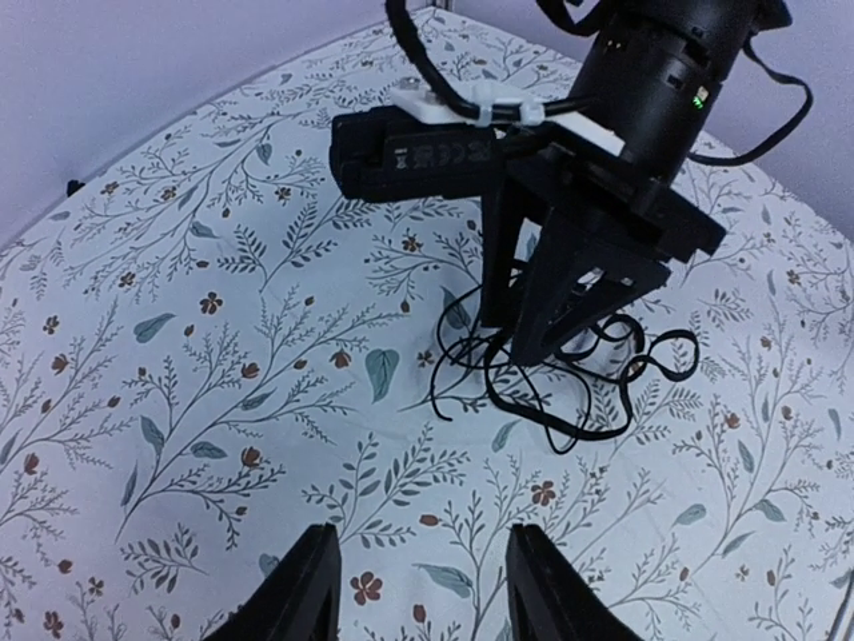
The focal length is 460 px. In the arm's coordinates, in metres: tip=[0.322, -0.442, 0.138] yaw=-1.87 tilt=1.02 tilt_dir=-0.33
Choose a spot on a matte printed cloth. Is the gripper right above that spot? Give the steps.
Matte printed cloth: pixel (220, 350)
Where the gripper would land: (410, 561)
Error right in the picture ≈ -0.119 m
Error up in the picture ≈ 0.116 m
Picture right, in the arm's axes = (cos(yaw), sin(yaw)) = (cos(-1.87), sin(-1.87)) = (-0.295, -0.956)
Picture up, in the arm's axes = (-sin(yaw), cos(yaw)) = (0.956, -0.295)
Move = error right × picture right + error up × picture up = -0.119 × (-0.295, -0.956) + 0.116 × (0.956, -0.295) = (0.146, 0.080) m
Goal = tip + move = (0.322, -0.442) + (0.146, 0.080) = (0.468, -0.362) m
Distance to move = √(0.146² + 0.080²) = 0.166 m
Lined up (within 0.02 m)? 0.166 ≥ 0.02, so no
